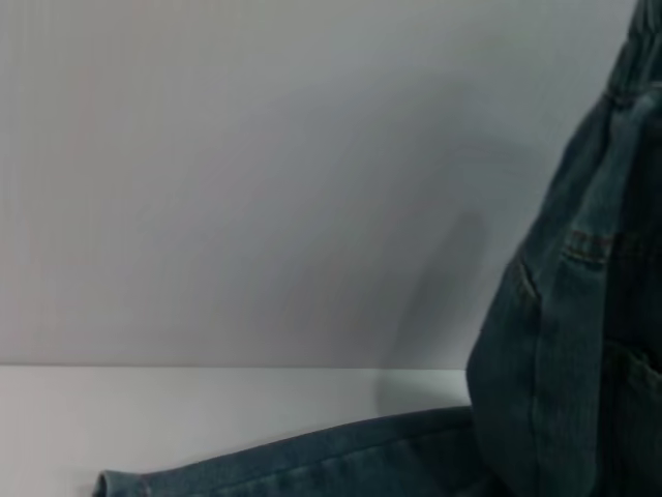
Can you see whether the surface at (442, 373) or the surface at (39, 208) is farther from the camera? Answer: the surface at (442, 373)
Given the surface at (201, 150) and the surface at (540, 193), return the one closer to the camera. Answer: the surface at (201, 150)
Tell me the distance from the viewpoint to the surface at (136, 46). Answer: about 24.9 cm
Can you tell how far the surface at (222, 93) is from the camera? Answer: about 27.0 cm
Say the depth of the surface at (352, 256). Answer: about 34.1 cm
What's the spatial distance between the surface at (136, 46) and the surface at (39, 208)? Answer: about 8.4 cm
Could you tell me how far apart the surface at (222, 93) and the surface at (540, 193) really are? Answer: about 18.7 cm
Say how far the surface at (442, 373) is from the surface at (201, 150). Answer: about 22.7 cm
